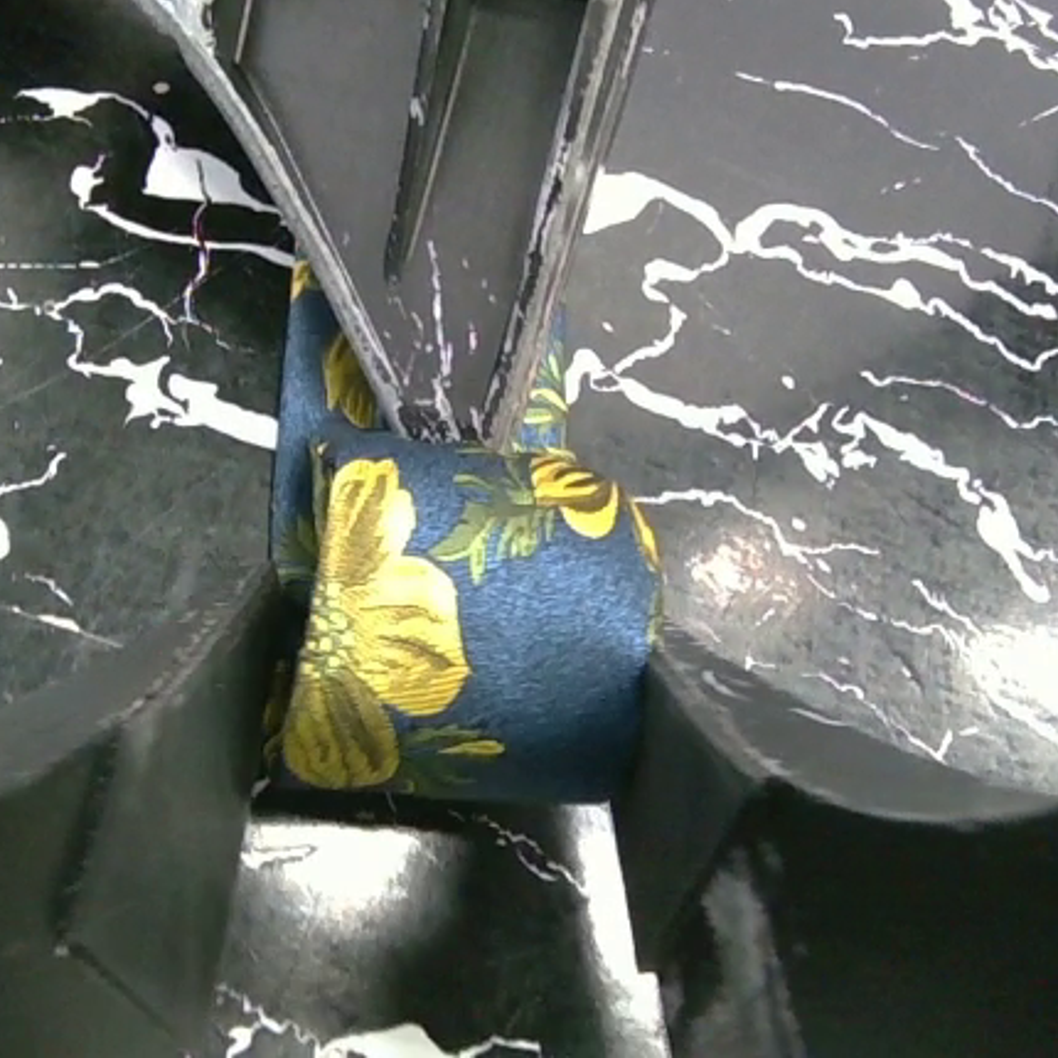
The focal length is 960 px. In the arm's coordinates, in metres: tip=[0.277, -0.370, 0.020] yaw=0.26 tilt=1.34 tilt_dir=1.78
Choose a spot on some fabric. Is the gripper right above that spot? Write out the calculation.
Fabric: pixel (478, 589)
Where the gripper would land: (416, 621)
Offset right in the picture ≈ -0.001 m
Offset up in the picture ≈ -0.010 m, ignoring height (the point only appears above the landing spot because of the viewpoint)
Picture right, in the arm's axes = (cos(yaw), sin(yaw)) = (cos(0.26), sin(0.26)) = (0.966, 0.257)
Picture up, in the arm's axes = (-sin(yaw), cos(yaw)) = (-0.257, 0.966)
Move = offset right × picture right + offset up × picture up = -0.001 × (0.966, 0.257) + (-0.010) × (-0.257, 0.966) = (0.002, -0.010) m
Target = tip + move = (0.277, -0.370) + (0.002, -0.010) = (0.279, -0.380) m
Distance to move = √(0.002² + (-0.010)²) = 0.010 m
Lined up (within 0.02 m)? 0.010 < 0.02, so yes
